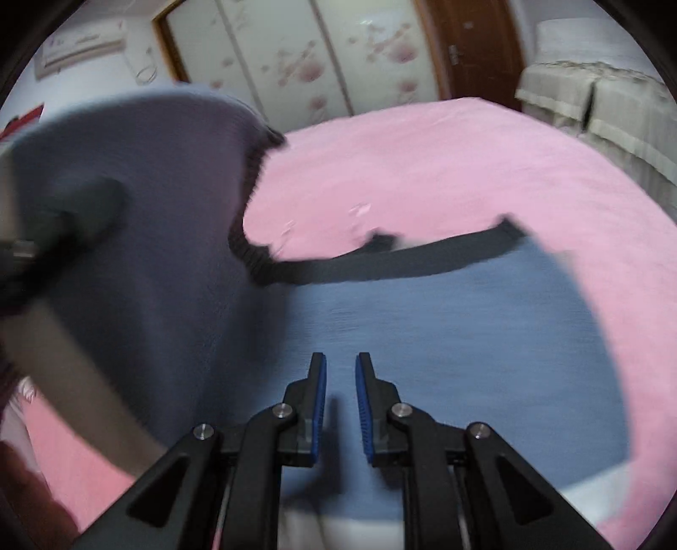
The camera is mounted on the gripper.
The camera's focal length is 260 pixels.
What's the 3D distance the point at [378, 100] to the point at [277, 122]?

Approx. 841 millimeters

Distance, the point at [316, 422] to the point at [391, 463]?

Approx. 27 millimeters

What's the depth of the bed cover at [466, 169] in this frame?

Approx. 329 millimeters

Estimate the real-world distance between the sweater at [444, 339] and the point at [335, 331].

Approx. 72 millimeters

